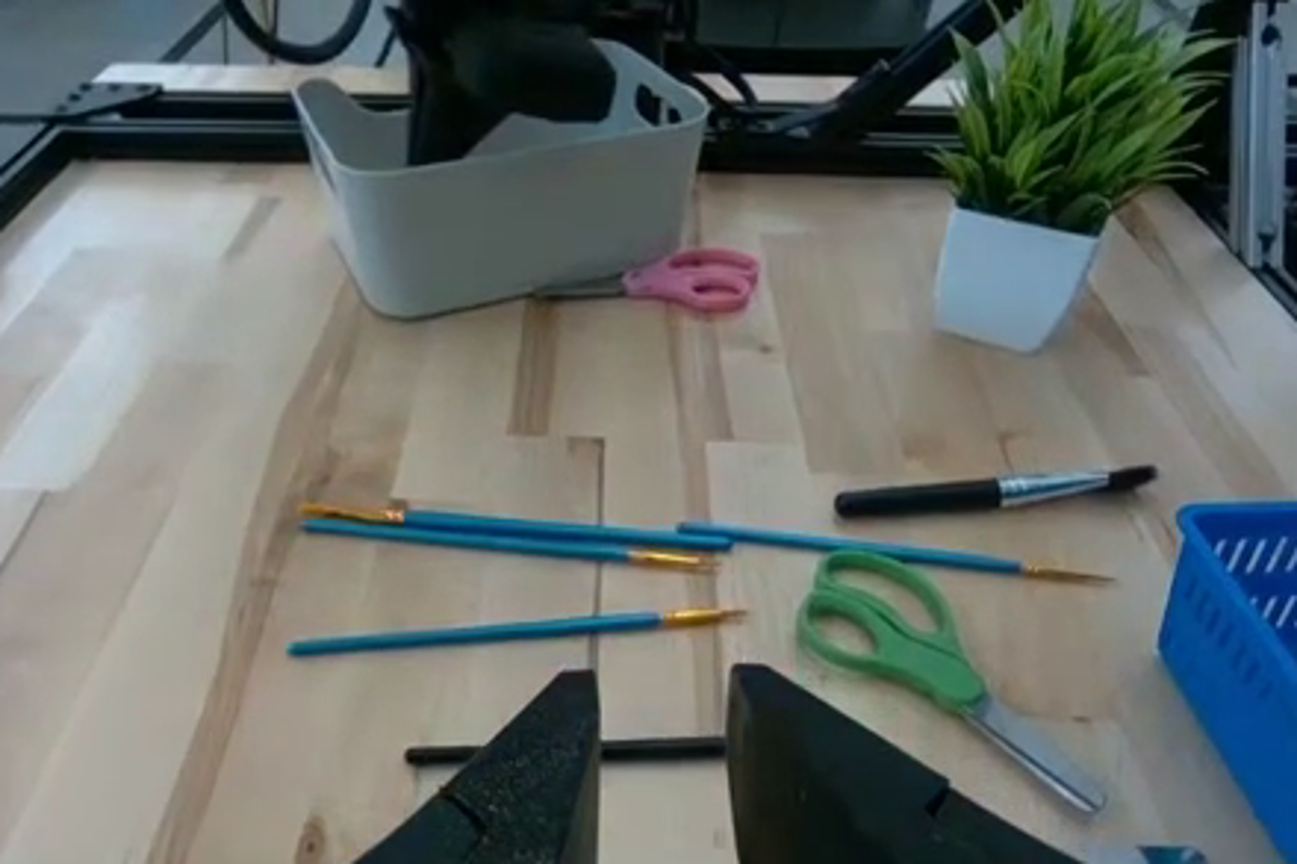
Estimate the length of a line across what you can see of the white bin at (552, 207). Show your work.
Real span ≈ 18.2 cm
Edges: (333, 203), (695, 154)
Span in the image = √((695 - 333)² + (203 - 154)²) = 365 px
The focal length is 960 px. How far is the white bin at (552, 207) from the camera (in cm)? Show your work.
Depth = focal length · real span / span in the image = 960 · 18.2 / 365 = 47.9 cm
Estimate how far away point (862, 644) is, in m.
0.340
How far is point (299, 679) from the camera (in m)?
0.329
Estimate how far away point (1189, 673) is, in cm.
31.8
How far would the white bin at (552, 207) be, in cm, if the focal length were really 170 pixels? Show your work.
Depth = focal length · real span / span in the image = 170 · 18.2 / 365 = 8.5 cm
